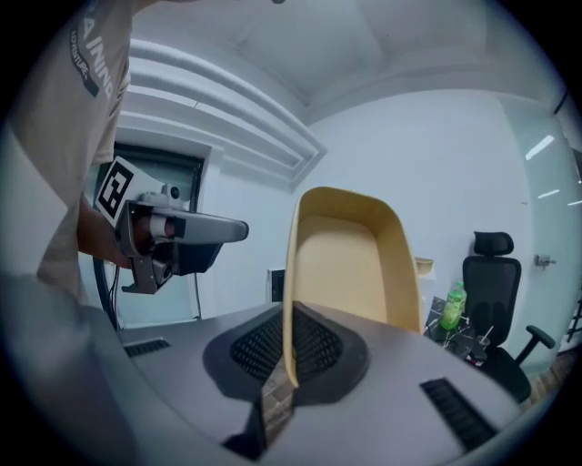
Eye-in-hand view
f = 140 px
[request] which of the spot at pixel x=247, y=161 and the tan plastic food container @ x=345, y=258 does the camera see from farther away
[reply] spot at pixel x=247, y=161
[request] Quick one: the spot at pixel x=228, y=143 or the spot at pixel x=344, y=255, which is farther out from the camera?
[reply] spot at pixel x=228, y=143
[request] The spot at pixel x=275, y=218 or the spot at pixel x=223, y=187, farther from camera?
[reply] spot at pixel x=275, y=218
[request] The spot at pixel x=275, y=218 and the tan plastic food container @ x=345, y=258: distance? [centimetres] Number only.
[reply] 141.9
